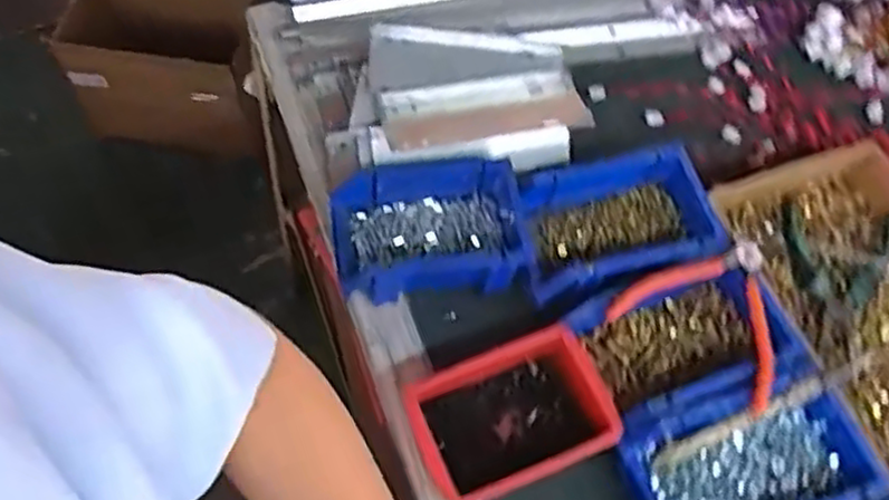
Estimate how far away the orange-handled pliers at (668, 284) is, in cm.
61.4
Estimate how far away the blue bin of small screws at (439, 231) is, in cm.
69.2
